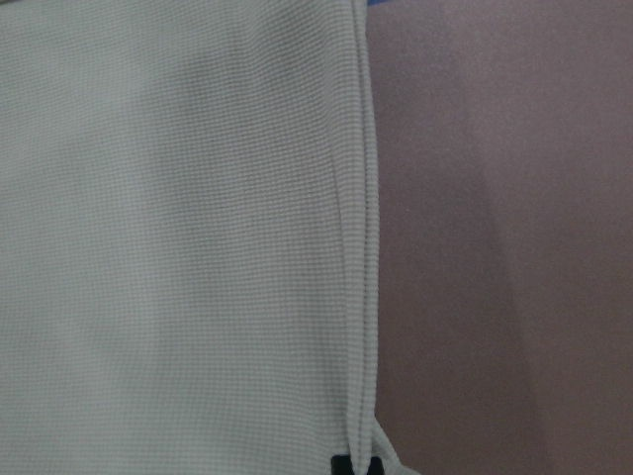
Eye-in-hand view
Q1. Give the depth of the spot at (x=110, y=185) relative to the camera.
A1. 20.7cm

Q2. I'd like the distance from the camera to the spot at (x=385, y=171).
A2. 18.8cm

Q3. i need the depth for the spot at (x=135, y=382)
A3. 19.6cm

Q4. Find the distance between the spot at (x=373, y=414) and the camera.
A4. 15.5cm

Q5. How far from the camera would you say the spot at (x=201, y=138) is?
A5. 20.2cm

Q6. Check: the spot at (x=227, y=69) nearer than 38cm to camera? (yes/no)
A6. yes

